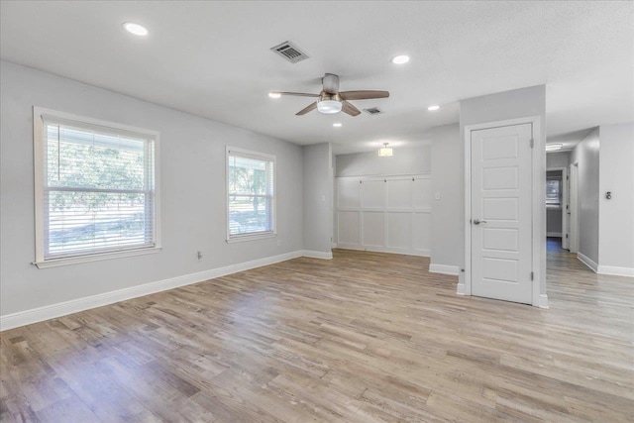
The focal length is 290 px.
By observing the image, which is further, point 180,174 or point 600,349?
point 180,174

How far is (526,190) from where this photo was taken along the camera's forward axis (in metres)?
3.44

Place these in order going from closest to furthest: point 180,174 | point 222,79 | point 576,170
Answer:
point 222,79
point 180,174
point 576,170

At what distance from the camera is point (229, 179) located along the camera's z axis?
17.1ft

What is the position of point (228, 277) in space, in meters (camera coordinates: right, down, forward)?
(-1.51, 1.13, 4.88)

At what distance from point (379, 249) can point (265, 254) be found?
10.4ft

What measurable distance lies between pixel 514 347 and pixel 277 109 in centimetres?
393

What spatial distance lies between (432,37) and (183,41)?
2.11 meters

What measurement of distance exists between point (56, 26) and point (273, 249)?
4.64 meters

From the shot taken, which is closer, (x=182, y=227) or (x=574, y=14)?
(x=574, y=14)

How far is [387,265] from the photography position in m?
5.83

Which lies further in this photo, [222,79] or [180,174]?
[180,174]

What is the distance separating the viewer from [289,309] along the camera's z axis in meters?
3.38

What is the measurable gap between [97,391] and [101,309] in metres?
1.84

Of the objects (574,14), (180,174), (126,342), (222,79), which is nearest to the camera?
(574,14)

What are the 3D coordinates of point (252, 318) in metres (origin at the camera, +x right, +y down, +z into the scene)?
(-0.70, 1.16, 3.12)

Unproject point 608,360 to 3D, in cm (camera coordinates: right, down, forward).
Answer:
(229, 116, 225)

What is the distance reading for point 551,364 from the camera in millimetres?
2201

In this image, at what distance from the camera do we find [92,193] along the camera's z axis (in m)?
3.46

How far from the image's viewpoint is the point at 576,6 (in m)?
2.02

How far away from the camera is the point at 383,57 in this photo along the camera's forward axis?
9.01 ft

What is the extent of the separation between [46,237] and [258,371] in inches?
112

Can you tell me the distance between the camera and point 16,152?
291 centimetres
